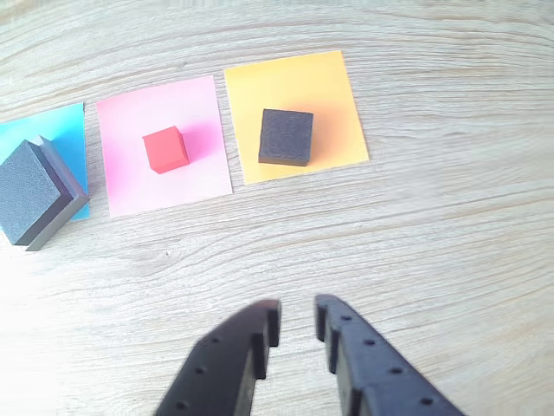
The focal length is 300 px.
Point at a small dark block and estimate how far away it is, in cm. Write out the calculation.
Position in the image: (286, 135)
Edge pixels: (283, 165), (288, 111)
Size in the image = sqrt((288 - 283)^2 + (165 - 111)^2) = 54 px
Physical size: about 5.8 cm
Distance from the camera = focal length * physical size / size in the image = 300 * 5.8 / 54 = 32.2 cm
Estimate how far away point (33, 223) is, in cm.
30.2
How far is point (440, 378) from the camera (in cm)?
31.1
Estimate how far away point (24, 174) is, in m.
0.31
